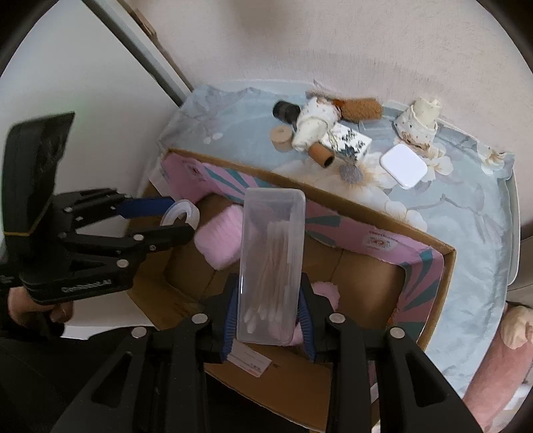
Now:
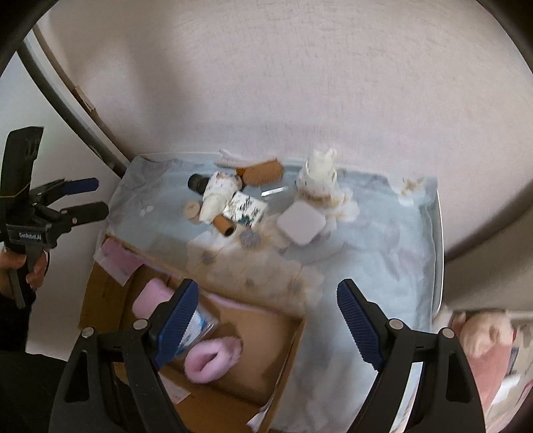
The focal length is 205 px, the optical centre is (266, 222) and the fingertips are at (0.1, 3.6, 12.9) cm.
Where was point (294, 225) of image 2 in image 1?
[400, 166]
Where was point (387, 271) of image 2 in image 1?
[477, 233]
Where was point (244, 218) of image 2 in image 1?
[348, 149]
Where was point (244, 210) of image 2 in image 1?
[348, 141]
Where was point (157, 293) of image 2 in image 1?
[234, 225]
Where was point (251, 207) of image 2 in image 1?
[355, 139]
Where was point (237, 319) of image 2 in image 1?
[335, 261]
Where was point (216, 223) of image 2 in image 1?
[312, 151]
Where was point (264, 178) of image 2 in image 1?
[364, 114]
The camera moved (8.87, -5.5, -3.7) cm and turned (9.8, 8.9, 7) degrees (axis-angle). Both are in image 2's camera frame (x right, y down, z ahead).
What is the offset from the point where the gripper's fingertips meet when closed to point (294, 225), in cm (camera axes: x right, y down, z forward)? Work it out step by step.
Same point in image 1: (400, 166)
Lens distortion: too large to triangulate
Depth: about 29.3 cm
Right of the camera = (x - centre x) * depth / focal length = (294 - 266) * 29.3 / 205 = 4.0 cm
Down from the camera = (y - centre y) * depth / focal length = (225 - 222) * 29.3 / 205 = 0.4 cm
From the fingertips = (right, down, depth) - fingertips = (4.0, 0.4, 29.3) - (0.1, 3.6, 12.9) = (3.9, -3.2, 16.4) cm
Is that point where the fingertips would close? no
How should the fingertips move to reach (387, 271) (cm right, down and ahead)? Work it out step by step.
Same point in image 1: (477, 233)
Lens distortion: too large to triangulate
Depth: about 23.8 cm
Right of the camera: about 16.5 cm
Down from the camera: about 6.8 cm
From the fingertips = (right, down, depth) - fingertips = (16.5, 6.8, 23.8) - (0.1, 3.6, 12.9) = (16.4, 3.2, 10.9) cm
Is that point where the fingertips would close? no
